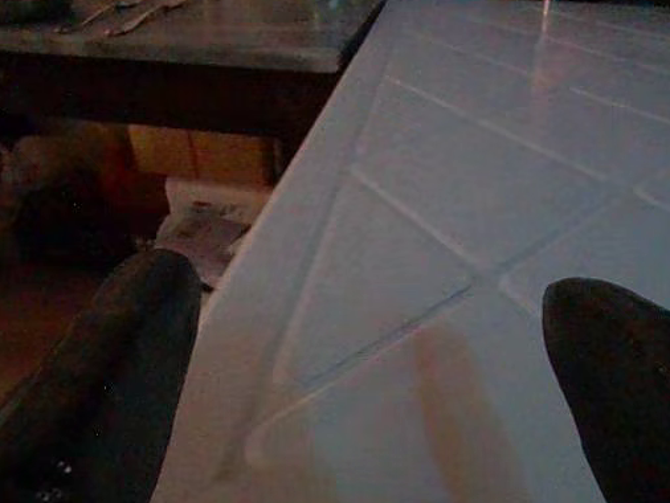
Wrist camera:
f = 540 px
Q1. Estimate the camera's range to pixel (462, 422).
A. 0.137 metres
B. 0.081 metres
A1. A.

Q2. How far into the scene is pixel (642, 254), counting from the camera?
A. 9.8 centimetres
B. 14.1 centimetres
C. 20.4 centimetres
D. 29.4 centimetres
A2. C.

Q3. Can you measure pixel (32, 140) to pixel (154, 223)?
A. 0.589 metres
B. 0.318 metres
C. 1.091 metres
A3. B.

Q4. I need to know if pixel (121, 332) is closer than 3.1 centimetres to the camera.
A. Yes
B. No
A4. B.

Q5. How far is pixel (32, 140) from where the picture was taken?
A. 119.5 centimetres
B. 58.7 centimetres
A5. A.

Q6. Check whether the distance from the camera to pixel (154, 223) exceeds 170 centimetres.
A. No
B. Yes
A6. A.

